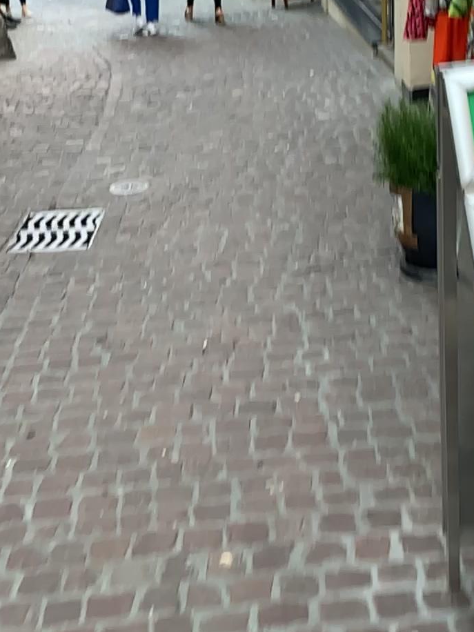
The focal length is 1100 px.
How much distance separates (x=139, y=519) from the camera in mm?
2724

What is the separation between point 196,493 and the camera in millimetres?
2802

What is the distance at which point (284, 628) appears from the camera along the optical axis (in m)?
2.30

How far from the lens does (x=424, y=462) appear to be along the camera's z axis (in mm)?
2854

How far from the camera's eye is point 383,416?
10.2 feet

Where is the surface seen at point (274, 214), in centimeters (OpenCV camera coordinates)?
(16, -45, 488)

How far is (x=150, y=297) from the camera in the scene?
4055 mm

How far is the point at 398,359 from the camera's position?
343cm

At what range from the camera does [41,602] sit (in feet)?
8.09

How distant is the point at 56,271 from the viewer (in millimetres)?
4380

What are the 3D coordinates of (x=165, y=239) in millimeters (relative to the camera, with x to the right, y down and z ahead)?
(-302, -320, 4648)

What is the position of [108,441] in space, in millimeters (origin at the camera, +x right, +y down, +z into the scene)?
(-349, 338, 3083)
